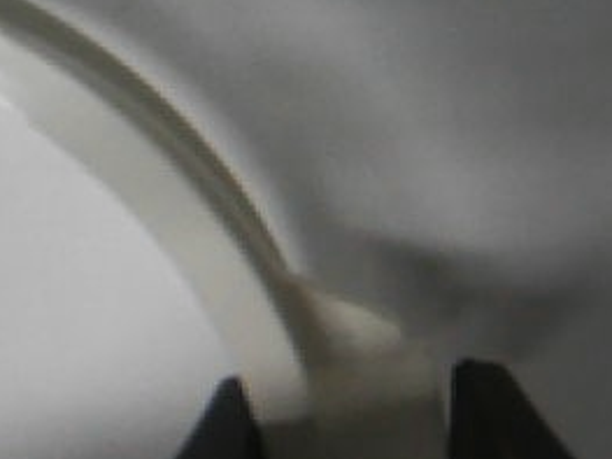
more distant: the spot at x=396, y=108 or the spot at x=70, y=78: The spot at x=396, y=108.
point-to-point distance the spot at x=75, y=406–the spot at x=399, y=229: 4 cm.
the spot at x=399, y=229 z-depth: 13 cm.
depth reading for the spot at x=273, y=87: 13 cm.
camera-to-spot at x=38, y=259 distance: 14 cm.
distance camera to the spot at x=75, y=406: 14 cm.
